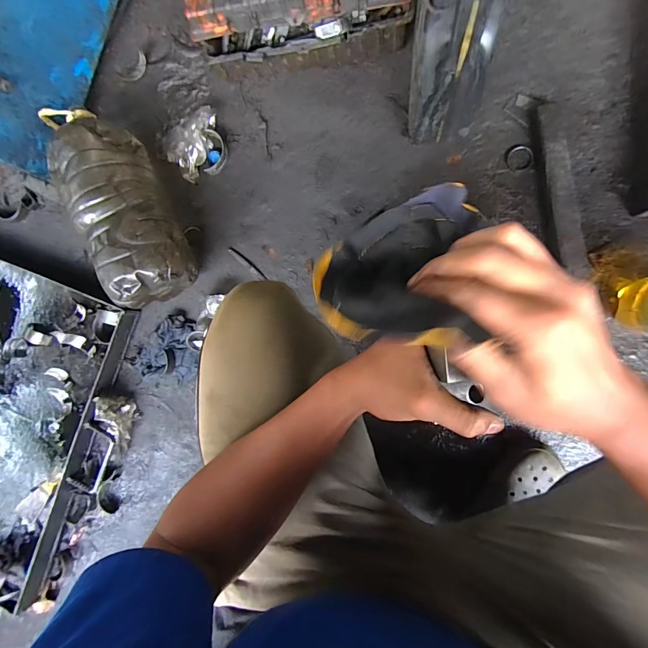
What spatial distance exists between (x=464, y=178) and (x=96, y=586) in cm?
74.1

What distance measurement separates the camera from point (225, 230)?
0.735 m

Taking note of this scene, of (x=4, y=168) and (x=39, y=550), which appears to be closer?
(x=39, y=550)

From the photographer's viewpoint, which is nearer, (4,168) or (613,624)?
(613,624)

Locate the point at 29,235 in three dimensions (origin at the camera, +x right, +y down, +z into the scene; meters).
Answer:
(-0.689, -0.206, 0.835)

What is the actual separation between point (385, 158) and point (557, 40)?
0.350 meters

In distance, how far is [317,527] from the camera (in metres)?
0.362

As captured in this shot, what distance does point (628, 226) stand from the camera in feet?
1.981

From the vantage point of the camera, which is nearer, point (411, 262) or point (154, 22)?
point (411, 262)

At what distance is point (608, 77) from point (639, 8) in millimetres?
115

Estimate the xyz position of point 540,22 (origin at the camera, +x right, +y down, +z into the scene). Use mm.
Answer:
(387, -539, 638)

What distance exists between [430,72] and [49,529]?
107.4 centimetres

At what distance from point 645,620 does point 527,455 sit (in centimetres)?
34.0

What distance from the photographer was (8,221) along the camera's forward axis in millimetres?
811

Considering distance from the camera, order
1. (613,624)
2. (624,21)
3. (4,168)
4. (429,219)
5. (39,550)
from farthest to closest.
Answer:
1. (4,168)
2. (39,550)
3. (624,21)
4. (613,624)
5. (429,219)

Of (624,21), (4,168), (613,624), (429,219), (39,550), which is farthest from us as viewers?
(4,168)

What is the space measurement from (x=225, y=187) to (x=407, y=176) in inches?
14.49

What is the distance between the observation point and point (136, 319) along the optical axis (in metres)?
0.754

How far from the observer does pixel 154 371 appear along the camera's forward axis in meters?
0.731

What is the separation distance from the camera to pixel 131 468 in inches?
29.49

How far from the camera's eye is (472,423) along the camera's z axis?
221 millimetres

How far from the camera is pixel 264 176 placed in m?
0.726

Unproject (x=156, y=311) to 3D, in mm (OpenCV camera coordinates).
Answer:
(-359, -27, 766)
